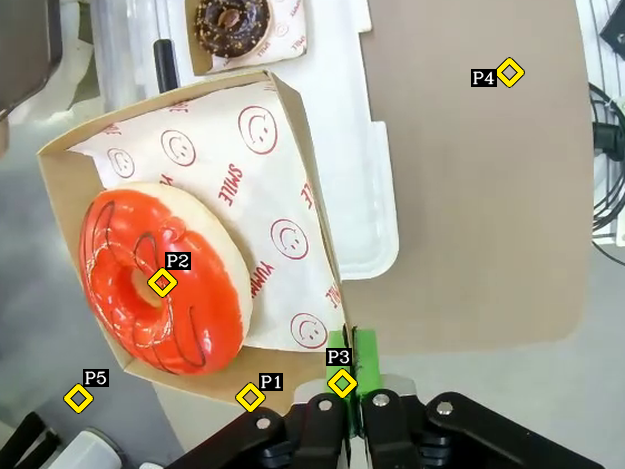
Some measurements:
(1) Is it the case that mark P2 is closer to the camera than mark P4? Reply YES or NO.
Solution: YES
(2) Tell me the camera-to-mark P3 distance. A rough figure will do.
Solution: 12 centimetres
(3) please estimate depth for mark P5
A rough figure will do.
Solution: 227 centimetres
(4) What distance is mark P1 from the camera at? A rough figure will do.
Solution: 19 centimetres
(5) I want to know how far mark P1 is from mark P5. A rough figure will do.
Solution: 279 centimetres
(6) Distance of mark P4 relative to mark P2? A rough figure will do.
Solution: 41 centimetres
